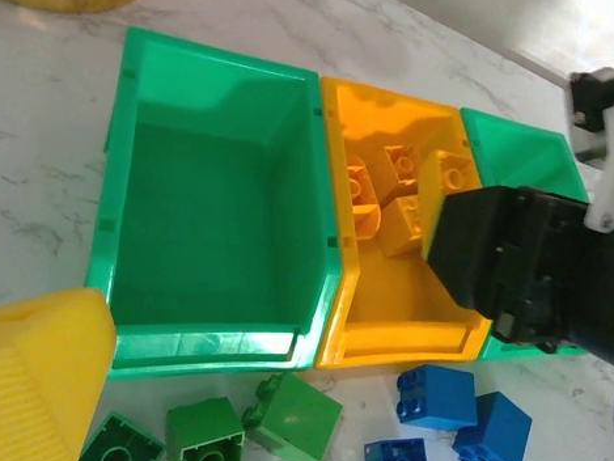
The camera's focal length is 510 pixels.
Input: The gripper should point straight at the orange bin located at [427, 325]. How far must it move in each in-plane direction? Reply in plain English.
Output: Jog 36 mm to the right and 176 mm down.
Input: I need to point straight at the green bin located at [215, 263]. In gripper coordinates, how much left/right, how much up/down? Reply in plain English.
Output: In the end effector's frame, pointing the fingers straight at the green bin located at [215, 263] calls for a shift of 98 mm to the left and 143 mm down.
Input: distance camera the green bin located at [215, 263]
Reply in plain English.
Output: The depth is 322 mm.
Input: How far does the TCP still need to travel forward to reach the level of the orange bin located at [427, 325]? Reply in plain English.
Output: Approx. 161 mm.
